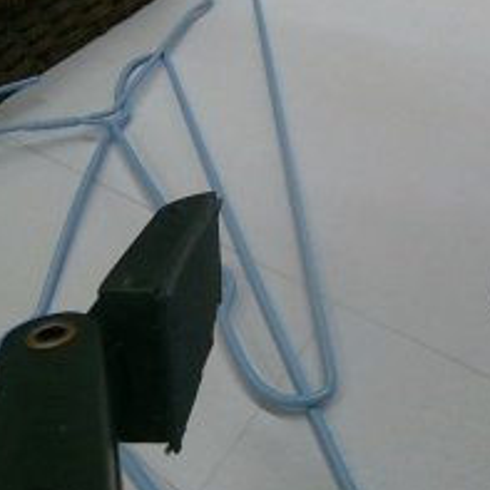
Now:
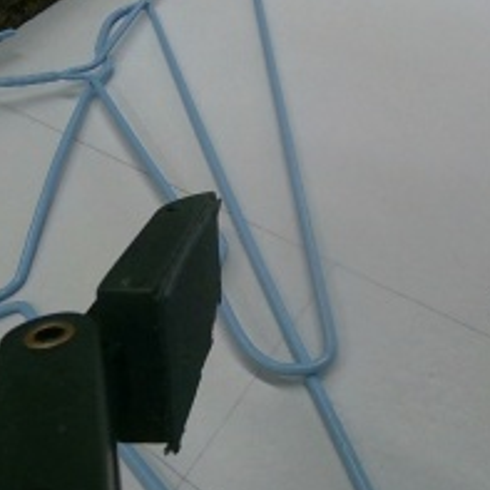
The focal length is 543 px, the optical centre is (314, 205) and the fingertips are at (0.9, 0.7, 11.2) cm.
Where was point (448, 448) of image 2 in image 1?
[440, 478]
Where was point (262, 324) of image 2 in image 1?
[267, 357]
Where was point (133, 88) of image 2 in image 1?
[148, 132]
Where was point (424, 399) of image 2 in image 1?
[418, 430]
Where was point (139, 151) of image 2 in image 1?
[154, 192]
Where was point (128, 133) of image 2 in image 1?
[143, 175]
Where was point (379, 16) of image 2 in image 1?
[380, 68]
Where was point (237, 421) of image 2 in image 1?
[242, 450]
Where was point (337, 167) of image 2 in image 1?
[339, 211]
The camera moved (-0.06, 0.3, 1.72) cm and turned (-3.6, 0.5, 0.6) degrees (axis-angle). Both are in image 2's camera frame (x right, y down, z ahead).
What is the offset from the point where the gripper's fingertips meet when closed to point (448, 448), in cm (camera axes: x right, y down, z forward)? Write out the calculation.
In image 1: (440, 478)
Lens distortion: small
With the camera's turn undone = (440, 478) rotated by (3.6, -0.5, -0.6) degrees = (434, 435)
Disparity in x = 434 - 448 = -14 px
Pixels from centre = 434 - 314 = 120 px
Depth = (focal length * move right - pixels from centre * move ahead) / disparity = (543 * (-0.06) - 120 * 1.72) / (-14) = (-32.58 - 206.4) / (-14) = -238.98 / (-14) = 17.1 cm
Right of the camera = (x - centre x) * depth / focal length = (448 - 314) * 17.1 / 543 = 4.2 cm
Down from the camera = (y - centre y) * depth / focal length = (448 - 205) * 17.1 / 543 = 7.7 cm
From the fingertips = (right, down, depth) - fingertips = (4.2, 7.7, 17.1) - (0.9, 0.7, 11.2) = (3.3, 7.0, 5.9) cm
Between the fingers? no
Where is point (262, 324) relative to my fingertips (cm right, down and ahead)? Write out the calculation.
In image 1: (267, 357)
Lens distortion: small
With the camera's turn undone = (267, 357) rotated by (3.6, -0.5, -0.6) degrees = (264, 321)
Disparity in y = 321 - 324 = -3 px, too small to triangulate
Depth ~ 20.4 cm
Right of the camera = (x - centre x) * depth / focal length = (262 - 314) * 20.4 / 543 = -2.0 cm
Down from the camera = (y - centre y) * depth / focal length = (324 - 205) * 20.4 / 543 = 4.5 cm
From the fingertips = (right, down, depth) - fingertips = (-2.0, 4.5, 20.4) - (0.9, 0.7, 11.2) = (-2.9, 3.8, 9.2) cm
Between the fingers? no
